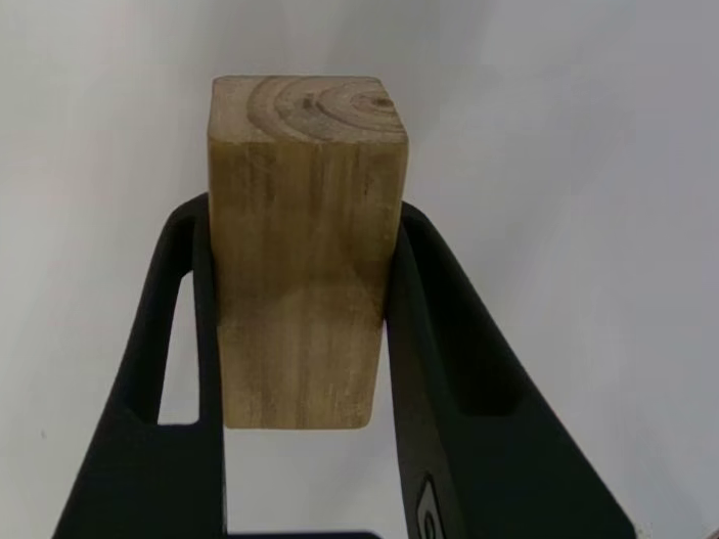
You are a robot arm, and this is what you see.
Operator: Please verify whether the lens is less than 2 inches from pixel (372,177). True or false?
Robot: False.
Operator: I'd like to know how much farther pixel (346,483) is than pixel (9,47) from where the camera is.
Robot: About 3.8 inches.
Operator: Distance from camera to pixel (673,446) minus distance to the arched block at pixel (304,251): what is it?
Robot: About 5.8 inches.
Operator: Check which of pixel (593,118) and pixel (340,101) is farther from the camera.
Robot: Pixel (593,118).
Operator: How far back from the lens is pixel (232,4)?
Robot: About 5.9 inches.
